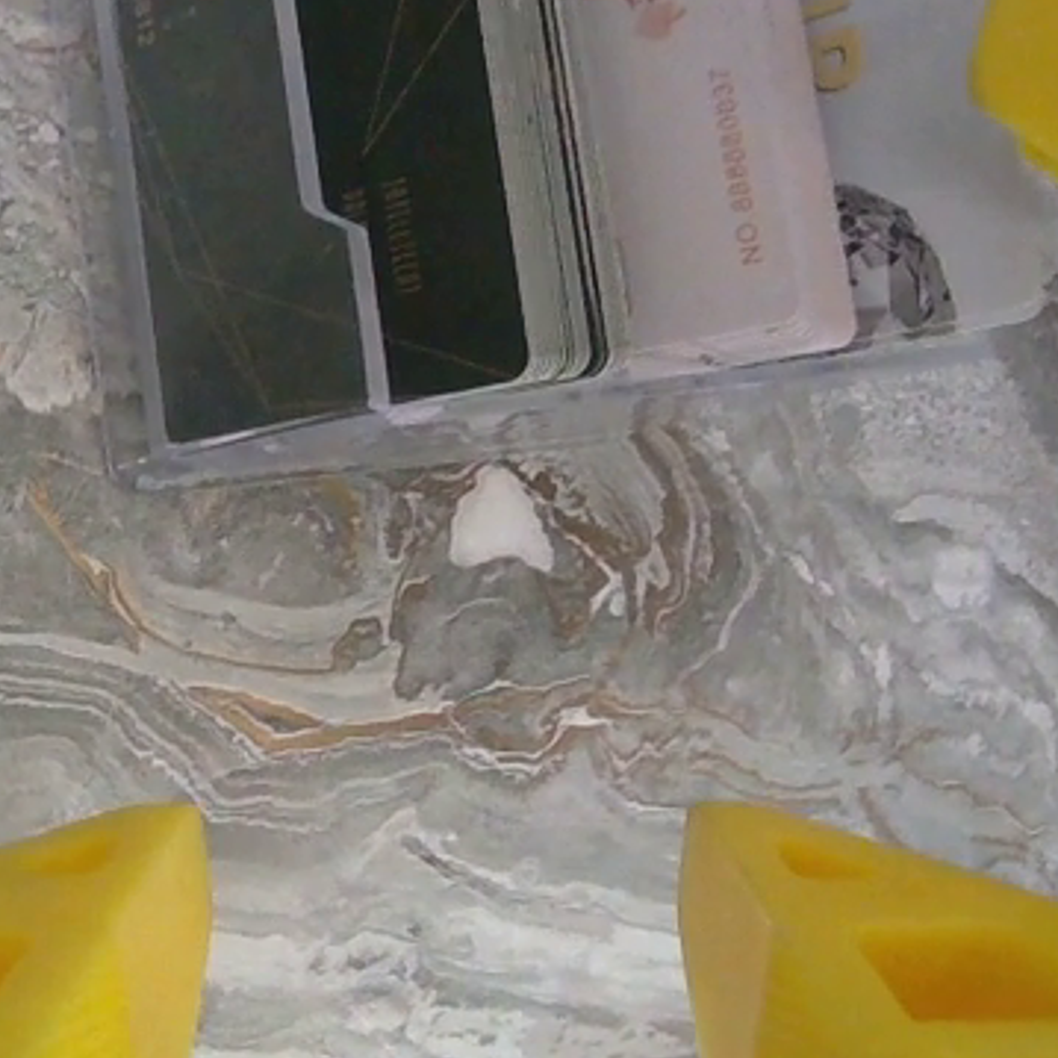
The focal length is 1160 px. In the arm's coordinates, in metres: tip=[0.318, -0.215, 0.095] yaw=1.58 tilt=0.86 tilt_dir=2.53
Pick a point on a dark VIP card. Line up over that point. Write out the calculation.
Dark VIP card: at (246, 275)
Going straight down, the gripper lands at: (117, 794)
Error right in the image ≈ 0.004 m
Error up in the image ≈ 0.066 m
Image right, in the arm's axes = (cos(yaw), sin(yaw)) = (cos(1.58), sin(1.58)) = (-0.009, 1.000)
Image up, in the arm's axes = (-sin(yaw), cos(yaw)) = (-1.000, -0.009)
Move = error right × image right + error up × image up = 0.004 × (-0.009, 1.000) + 0.066 × (-1.000, -0.009) = (-0.066, 0.003) m
Goal = tip + move = (0.318, -0.215) + (-0.066, 0.003) = (0.252, -0.212) m
Length of the move = √((-0.066)² + 0.003²) = 0.066 m
Lined up to begin with (within 0.02 m)? 0.066 ≥ 0.02, so no
